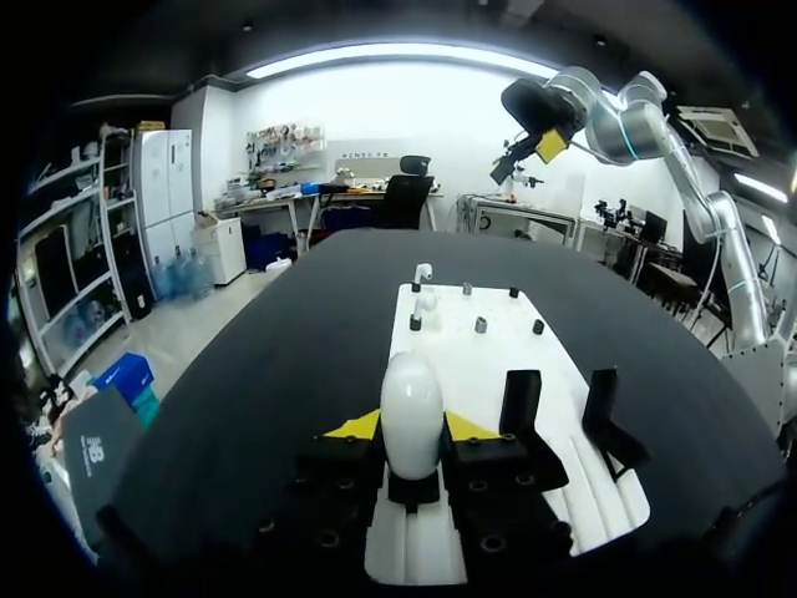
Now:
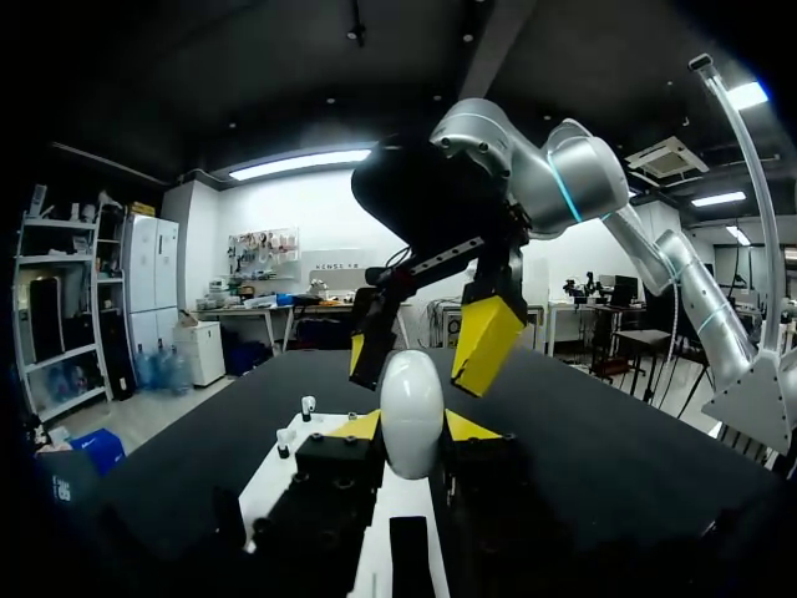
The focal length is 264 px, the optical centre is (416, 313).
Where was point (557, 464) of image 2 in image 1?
[641, 355]
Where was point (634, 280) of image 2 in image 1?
[663, 222]
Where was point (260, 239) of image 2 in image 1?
[282, 132]
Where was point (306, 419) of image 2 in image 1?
[416, 291]
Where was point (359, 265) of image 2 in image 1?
[389, 154]
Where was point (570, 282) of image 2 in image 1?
[603, 203]
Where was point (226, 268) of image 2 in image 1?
[244, 164]
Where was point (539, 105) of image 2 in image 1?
[594, 28]
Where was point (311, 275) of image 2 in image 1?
[338, 164]
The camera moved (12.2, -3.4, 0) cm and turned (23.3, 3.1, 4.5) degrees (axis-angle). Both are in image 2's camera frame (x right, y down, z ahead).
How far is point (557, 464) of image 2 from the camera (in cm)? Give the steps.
In image 1: (641, 355)
Lens distortion: too large to triangulate
Depth by eye: about 20.5 cm
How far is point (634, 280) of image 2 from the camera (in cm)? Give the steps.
In image 1: (663, 222)
Lens distortion: too large to triangulate
Depth by eye: about 314.8 cm
